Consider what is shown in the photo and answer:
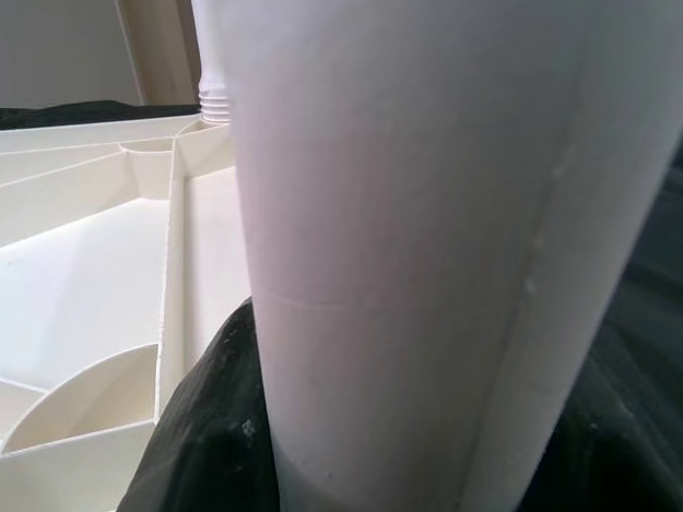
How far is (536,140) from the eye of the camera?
0.155 ft

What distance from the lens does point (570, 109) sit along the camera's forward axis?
0.154 feet

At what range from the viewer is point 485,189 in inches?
1.92

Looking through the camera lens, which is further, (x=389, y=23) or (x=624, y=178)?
(x=624, y=178)

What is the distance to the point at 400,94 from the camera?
0.046 m

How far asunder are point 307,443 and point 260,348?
14 mm

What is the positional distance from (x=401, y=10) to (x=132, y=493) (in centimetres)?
6.4

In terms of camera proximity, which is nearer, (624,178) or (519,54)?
(519,54)

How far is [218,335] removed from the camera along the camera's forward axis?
0.072 m

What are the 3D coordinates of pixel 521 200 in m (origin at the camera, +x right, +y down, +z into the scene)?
(0.020, -0.006, 0.050)

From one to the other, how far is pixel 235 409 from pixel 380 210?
0.105ft

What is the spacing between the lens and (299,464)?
0.059m

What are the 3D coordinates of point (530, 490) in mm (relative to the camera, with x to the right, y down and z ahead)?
(25, 31, 59)

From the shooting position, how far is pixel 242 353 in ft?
0.214

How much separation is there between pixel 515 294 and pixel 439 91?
26 millimetres

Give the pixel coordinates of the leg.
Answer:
[426, 268]

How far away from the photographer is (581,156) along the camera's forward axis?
5.0 centimetres
